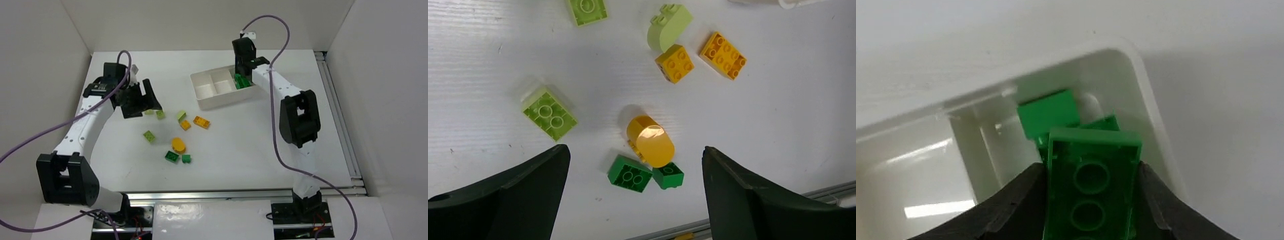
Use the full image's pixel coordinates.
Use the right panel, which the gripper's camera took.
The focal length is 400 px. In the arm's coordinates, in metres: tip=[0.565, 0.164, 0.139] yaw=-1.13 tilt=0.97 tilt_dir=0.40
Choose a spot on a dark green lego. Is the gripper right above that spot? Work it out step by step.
Dark green lego: pixel (1088, 221)
Going straight down, the gripper lands at: (1089, 173)
Error right in the image ≈ 0.000 m
Error up in the image ≈ -0.017 m
Image right, in the arm's axes = (cos(yaw), sin(yaw)) = (cos(-1.13), sin(-1.13)) = (0.427, -0.904)
Image up, in the arm's axes = (-sin(yaw), cos(yaw)) = (0.904, 0.427)
Move = error right * image right + error up * image up = 0.000 * (0.427, -0.904) + (-0.017) * (0.904, 0.427) = (-0.015, -0.007) m
New position = tip + move = (0.565, 0.164) + (-0.015, -0.007) = (0.550, 0.157) m
Distance to move = sqrt((-0.015)^2 + (-0.007)^2) = 0.017 m
Lined up (within 0.02 m)? 0.017 < 0.02, so yes
